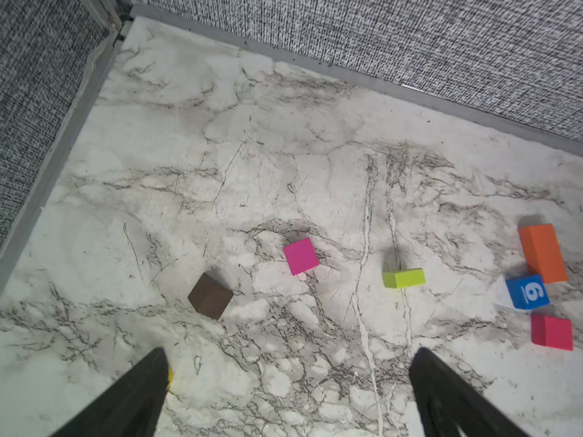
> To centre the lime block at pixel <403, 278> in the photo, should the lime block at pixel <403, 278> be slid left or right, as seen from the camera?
left
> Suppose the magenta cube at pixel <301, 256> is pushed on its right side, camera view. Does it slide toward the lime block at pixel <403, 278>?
no
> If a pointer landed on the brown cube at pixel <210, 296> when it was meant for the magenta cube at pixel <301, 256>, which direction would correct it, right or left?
right
